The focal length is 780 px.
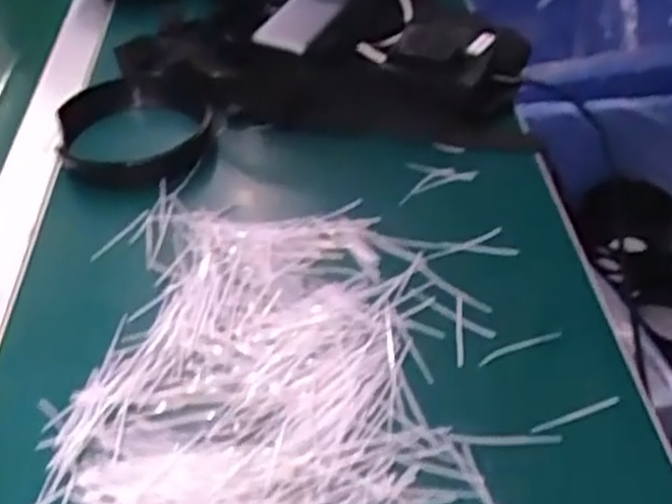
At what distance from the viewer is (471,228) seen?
1.649 feet

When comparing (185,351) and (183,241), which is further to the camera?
(183,241)

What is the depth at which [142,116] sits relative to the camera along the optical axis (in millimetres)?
607

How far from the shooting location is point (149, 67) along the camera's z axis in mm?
642

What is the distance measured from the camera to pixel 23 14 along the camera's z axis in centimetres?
123.0

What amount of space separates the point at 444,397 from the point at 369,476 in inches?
2.47

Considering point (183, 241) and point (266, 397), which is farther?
point (183, 241)

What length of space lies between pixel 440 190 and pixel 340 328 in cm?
14.3

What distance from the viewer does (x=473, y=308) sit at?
0.453m

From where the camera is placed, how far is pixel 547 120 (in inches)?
35.51

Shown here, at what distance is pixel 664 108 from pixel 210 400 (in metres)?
0.723

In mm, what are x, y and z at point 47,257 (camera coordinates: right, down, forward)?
(-201, 3, 535)

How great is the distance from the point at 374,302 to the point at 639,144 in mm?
612

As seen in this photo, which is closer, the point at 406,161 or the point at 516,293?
the point at 516,293

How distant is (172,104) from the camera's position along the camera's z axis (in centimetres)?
60.9

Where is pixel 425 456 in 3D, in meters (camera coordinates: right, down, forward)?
(0.043, 0.099, 0.384)

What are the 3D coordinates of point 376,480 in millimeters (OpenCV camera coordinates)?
(18, 107, 373)

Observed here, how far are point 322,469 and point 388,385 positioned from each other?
0.201ft

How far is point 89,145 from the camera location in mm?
574

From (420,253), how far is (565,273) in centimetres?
8.8

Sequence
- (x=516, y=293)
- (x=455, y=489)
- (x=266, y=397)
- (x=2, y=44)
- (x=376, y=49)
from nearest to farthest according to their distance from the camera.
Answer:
(x=455, y=489) → (x=266, y=397) → (x=516, y=293) → (x=376, y=49) → (x=2, y=44)

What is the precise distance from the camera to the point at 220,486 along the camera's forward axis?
1.205 feet

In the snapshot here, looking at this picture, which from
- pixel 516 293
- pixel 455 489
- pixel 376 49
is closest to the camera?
pixel 455 489
